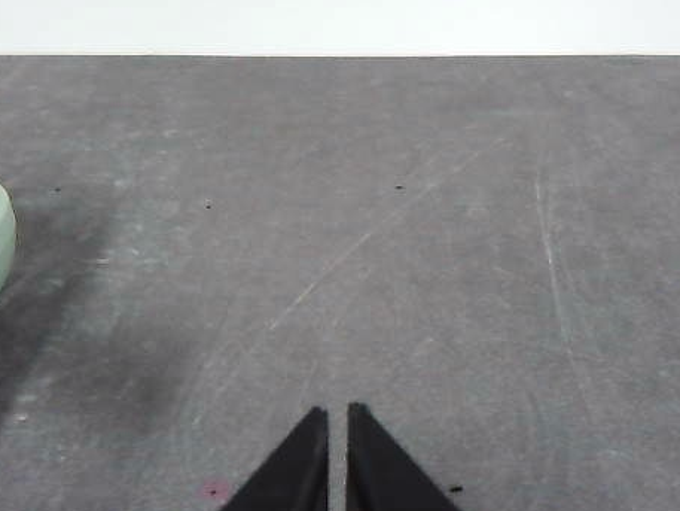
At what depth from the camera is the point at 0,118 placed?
539 mm

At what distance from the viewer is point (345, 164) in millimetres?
481

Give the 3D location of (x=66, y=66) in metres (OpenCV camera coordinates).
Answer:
(-0.264, -0.182, 0.651)

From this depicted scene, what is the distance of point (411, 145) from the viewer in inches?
20.09

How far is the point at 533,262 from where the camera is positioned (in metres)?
0.378

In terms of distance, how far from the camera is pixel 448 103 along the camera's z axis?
58.8 centimetres

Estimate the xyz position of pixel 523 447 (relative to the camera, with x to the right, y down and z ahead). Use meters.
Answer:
(0.073, 0.076, 0.267)

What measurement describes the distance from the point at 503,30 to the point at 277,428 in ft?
1.761

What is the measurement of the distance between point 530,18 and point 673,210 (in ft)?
1.045

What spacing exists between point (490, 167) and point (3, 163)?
13.47 inches

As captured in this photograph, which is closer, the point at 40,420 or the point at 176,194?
the point at 40,420

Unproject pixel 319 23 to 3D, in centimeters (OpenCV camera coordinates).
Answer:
(-2.1, -23.2, 67.5)

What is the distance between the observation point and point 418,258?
1.248ft

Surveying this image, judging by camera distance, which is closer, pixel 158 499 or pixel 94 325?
pixel 158 499

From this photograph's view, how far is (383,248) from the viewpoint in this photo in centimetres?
38.9

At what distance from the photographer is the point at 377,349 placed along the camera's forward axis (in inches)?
12.37

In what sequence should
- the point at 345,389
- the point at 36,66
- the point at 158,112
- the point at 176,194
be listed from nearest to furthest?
1. the point at 345,389
2. the point at 176,194
3. the point at 158,112
4. the point at 36,66

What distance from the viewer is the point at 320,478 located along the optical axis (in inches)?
3.87

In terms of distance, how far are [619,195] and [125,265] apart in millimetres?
317

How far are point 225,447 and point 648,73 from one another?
59.1cm

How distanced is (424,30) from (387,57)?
45 millimetres

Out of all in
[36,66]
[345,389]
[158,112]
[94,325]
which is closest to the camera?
[345,389]
